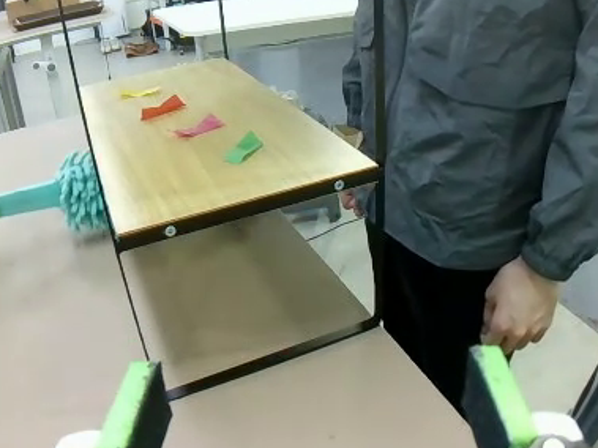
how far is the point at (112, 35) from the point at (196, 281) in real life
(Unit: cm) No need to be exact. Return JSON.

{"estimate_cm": 599}

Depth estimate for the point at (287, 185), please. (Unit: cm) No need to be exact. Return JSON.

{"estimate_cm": 41}

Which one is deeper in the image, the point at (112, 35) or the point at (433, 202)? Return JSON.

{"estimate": "point at (112, 35)"}

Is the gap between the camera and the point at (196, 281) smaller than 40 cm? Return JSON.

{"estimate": false}

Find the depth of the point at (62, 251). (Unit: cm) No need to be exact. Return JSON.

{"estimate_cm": 65}

